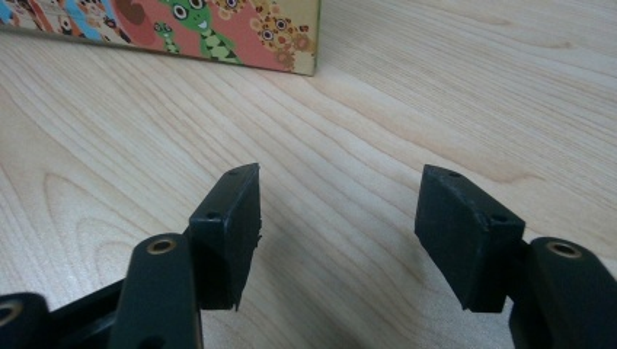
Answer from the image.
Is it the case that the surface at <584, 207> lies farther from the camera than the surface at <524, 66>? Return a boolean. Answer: false
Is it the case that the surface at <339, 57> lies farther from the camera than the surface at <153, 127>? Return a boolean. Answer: true
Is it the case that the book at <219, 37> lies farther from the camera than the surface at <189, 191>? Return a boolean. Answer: true
